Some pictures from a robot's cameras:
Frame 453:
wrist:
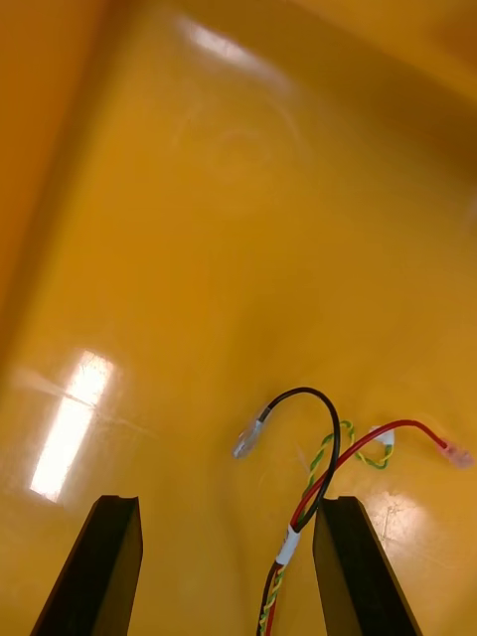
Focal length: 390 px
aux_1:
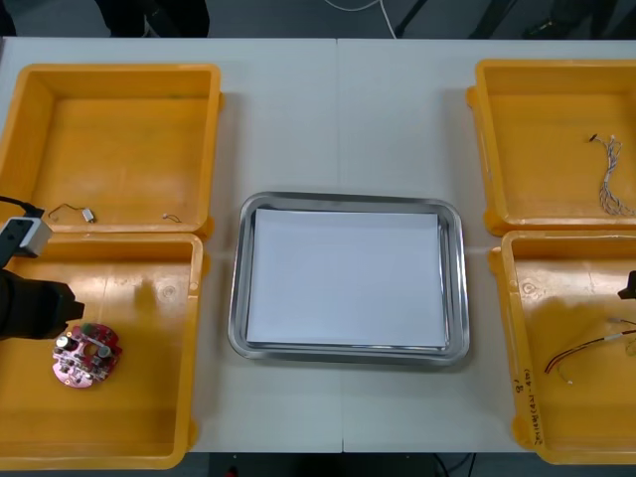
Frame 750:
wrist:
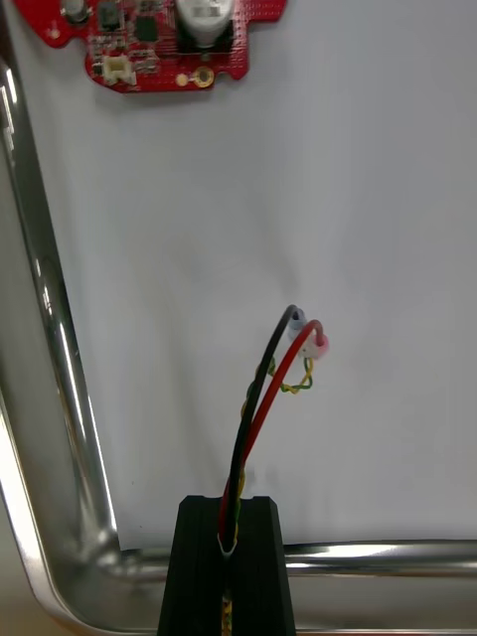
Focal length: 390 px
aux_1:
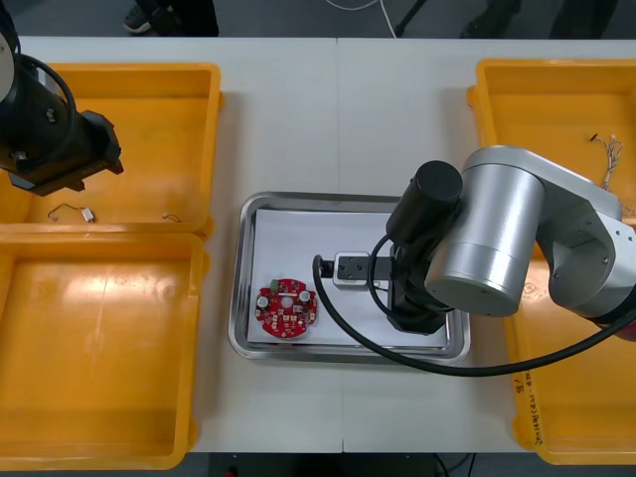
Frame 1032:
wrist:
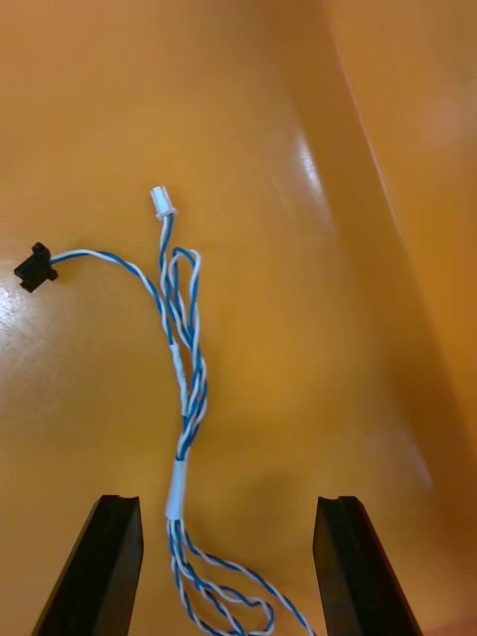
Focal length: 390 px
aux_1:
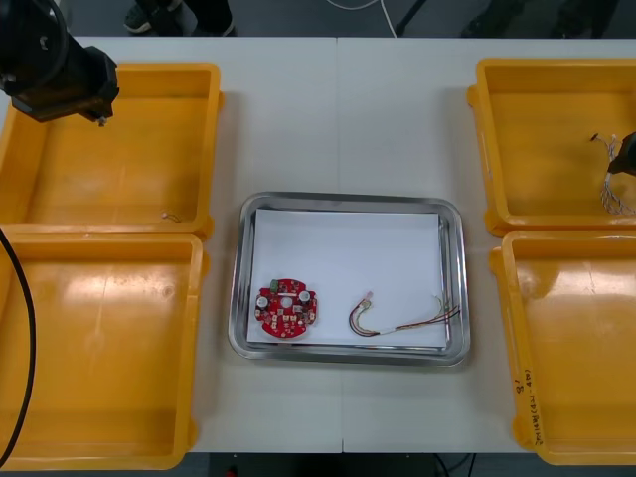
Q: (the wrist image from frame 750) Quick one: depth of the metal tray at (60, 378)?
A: Somewhere near 0.161 metres.
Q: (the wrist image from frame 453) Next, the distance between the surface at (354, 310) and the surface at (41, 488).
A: I'd say 0.145 metres.
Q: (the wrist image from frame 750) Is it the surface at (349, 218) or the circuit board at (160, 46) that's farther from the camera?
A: I'd go with the surface at (349, 218).
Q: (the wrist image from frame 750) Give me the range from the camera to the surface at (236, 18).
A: Depth: 0.120 metres.
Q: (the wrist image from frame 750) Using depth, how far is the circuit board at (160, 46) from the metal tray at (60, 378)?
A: They're about 0.126 metres apart.
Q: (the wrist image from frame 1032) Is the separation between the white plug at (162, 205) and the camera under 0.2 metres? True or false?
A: true
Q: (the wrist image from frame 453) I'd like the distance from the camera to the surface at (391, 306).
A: 0.140 metres.
